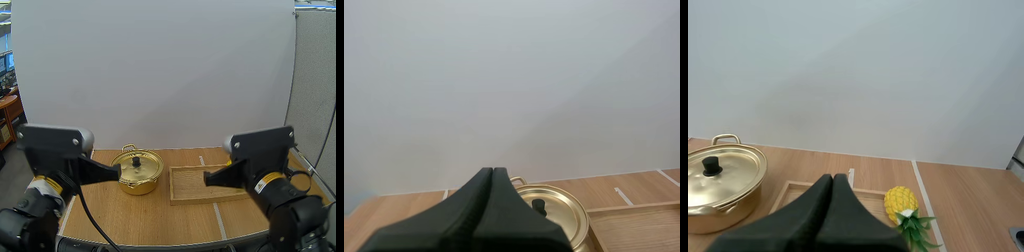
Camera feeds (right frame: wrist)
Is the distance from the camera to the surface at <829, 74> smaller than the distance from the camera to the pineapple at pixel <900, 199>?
no

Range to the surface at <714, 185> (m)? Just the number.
0.318

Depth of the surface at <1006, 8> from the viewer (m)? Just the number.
0.386

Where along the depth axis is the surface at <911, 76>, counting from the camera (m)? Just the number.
0.452

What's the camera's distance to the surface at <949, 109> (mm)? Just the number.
484

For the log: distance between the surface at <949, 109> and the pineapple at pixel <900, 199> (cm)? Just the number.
26.3

